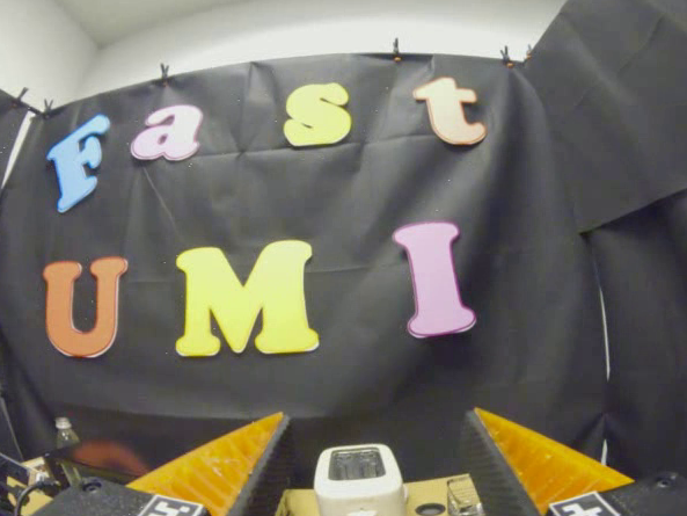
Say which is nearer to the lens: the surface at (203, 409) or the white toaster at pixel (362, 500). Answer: The white toaster at pixel (362, 500) is in front.
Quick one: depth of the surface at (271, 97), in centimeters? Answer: Around 108.6 cm.
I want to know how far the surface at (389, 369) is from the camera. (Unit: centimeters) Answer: I'd say 84.2 cm.
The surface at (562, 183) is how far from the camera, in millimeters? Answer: 941 mm.
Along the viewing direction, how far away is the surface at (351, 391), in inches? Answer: Depth: 32.7 in.
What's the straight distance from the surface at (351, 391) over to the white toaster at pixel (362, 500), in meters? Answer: Looks like 0.436 m.
